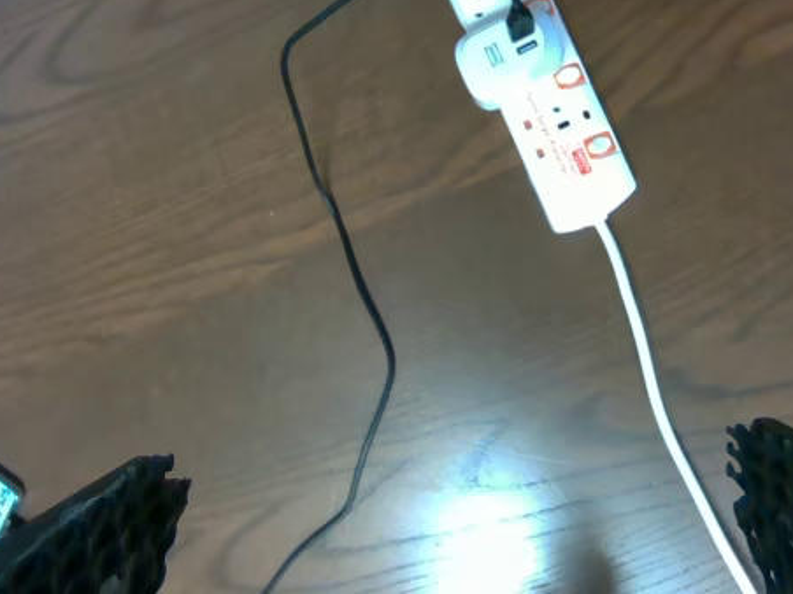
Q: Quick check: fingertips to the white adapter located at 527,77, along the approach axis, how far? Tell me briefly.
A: 323 mm or so.
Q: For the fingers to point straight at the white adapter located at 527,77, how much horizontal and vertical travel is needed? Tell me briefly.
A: About 59 mm right and 35 mm up.
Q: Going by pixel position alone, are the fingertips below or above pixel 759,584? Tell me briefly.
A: The fingertips appear above pixel 759,584 in the photo.
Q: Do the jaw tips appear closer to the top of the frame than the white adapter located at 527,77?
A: No.
